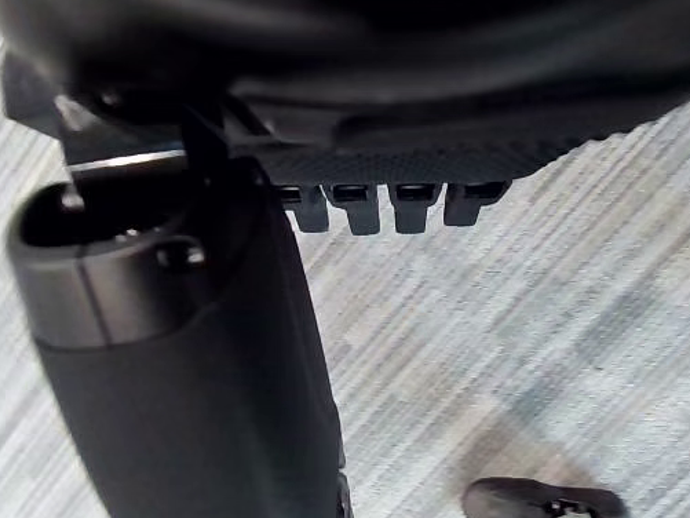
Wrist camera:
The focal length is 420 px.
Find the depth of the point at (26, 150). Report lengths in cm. Roughly 102.1 centimeters.
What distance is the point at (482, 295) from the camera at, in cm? Approximately 55.7 centimeters.
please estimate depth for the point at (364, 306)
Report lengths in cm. The point at (364, 306) sits about 61.4 centimeters away.
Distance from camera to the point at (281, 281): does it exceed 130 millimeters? no
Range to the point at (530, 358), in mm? Roughly 528 millimeters.
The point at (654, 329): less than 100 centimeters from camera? yes
